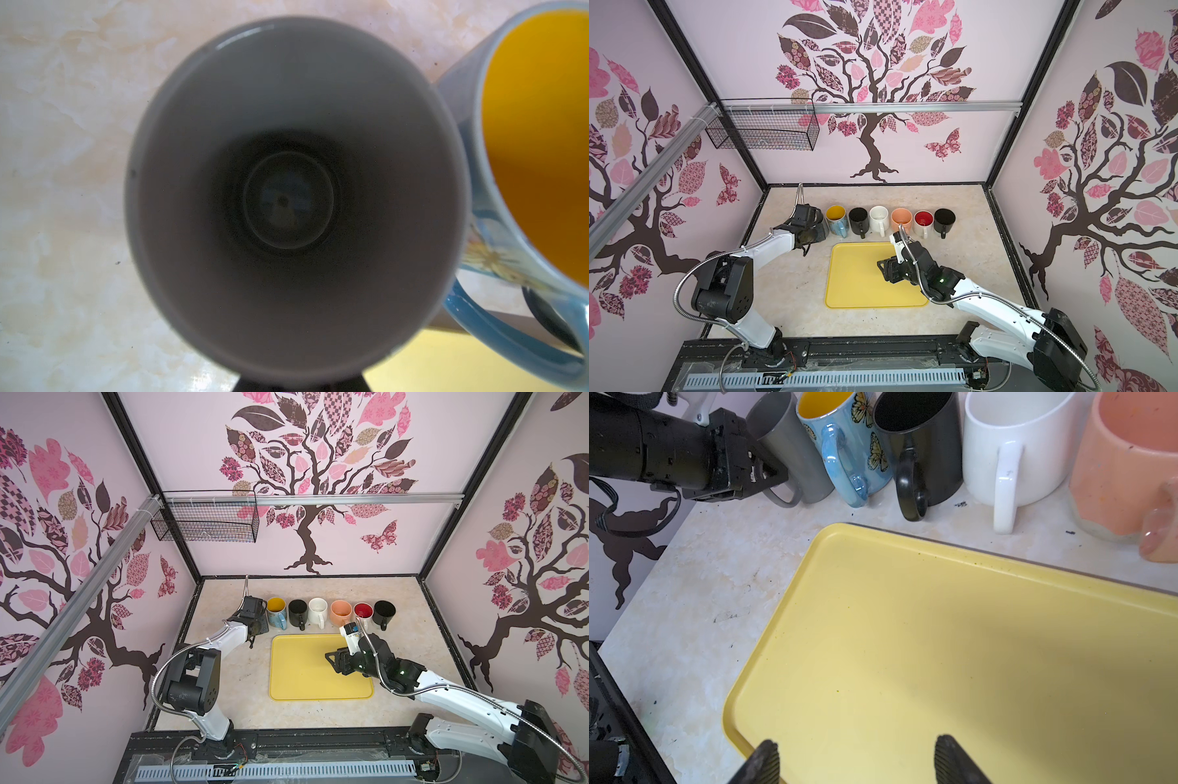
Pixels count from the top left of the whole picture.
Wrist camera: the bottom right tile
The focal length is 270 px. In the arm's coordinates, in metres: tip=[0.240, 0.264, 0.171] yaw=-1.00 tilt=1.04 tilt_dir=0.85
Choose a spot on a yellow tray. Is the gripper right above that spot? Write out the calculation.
Yellow tray: at (981, 640)
Where the gripper would land: (934, 755)
Gap right in the picture ≈ 0.054 m
Gap up in the picture ≈ 0.082 m
Picture right, in the arm's axes = (cos(yaw), sin(yaw)) = (cos(-1.00), sin(-1.00)) = (0.540, -0.841)
Picture up, in the arm's axes = (-sin(yaw), cos(yaw)) = (0.841, 0.540)
Move = gap right * picture right + gap up * picture up = 0.054 * (0.540, -0.841) + 0.082 * (0.841, 0.540) = (0.098, -0.001) m
Goal = tip + move = (0.240, 0.264) + (0.098, -0.001) = (0.338, 0.263) m
Length of the move = sqrt(0.098^2 + (-0.001)^2) = 0.098 m
Lined up (within 0.02 m)? 0.098 >= 0.02, so no
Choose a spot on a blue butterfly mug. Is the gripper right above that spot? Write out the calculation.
Blue butterfly mug: at (847, 439)
Where the gripper would land: (934, 755)
Gap right in the picture ≈ -0.031 m
Gap up in the picture ≈ 0.276 m
Picture right, in the arm's axes = (cos(yaw), sin(yaw)) = (cos(-1.00), sin(-1.00)) = (0.540, -0.841)
Picture up, in the arm's axes = (-sin(yaw), cos(yaw)) = (0.841, 0.540)
Move = gap right * picture right + gap up * picture up = -0.031 * (0.540, -0.841) + 0.276 * (0.841, 0.540) = (0.215, 0.175) m
Goal = tip + move = (0.240, 0.264) + (0.215, 0.175) = (0.455, 0.439) m
Length of the move = sqrt(0.215^2 + 0.175^2) = 0.277 m
Lined up (within 0.02 m)? 0.277 >= 0.02, so no
